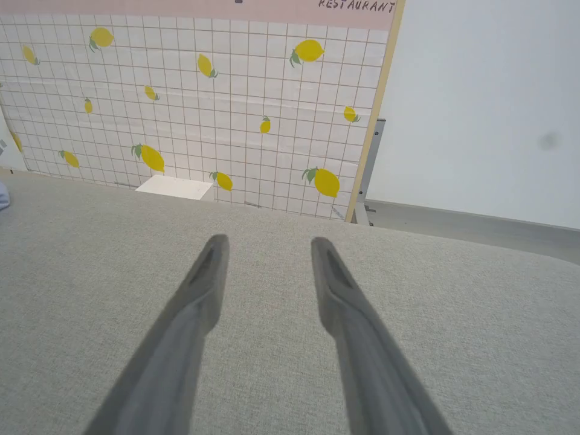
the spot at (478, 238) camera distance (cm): 101.4
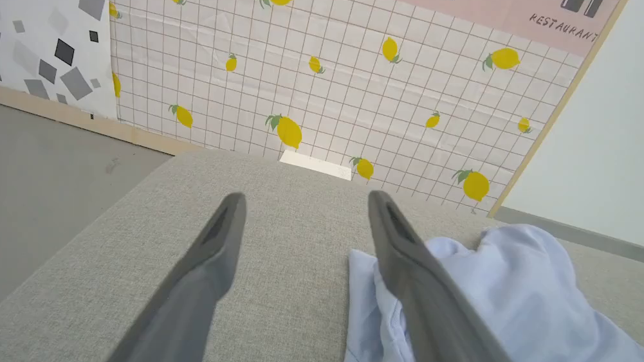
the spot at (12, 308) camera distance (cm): 19.8
